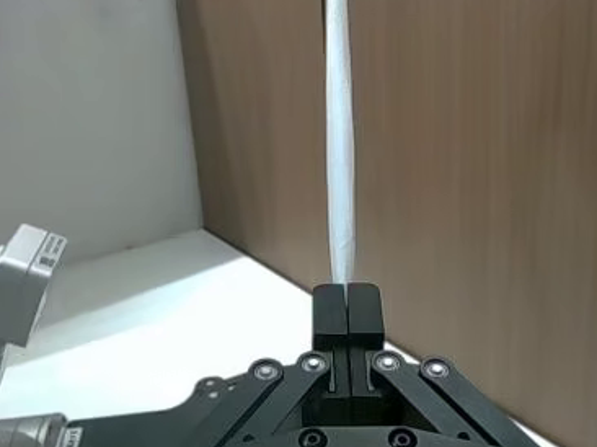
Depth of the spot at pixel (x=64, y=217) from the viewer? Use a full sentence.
The picture puts the spot at pixel (x=64, y=217) at a depth of 36.1in.

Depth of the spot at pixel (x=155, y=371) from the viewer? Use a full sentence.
The picture puts the spot at pixel (x=155, y=371) at a depth of 27.0in.

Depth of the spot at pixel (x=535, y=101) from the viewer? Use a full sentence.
The picture puts the spot at pixel (x=535, y=101) at a depth of 17.6in.

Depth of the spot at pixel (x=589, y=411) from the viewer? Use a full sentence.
The picture puts the spot at pixel (x=589, y=411) at a depth of 19.0in.

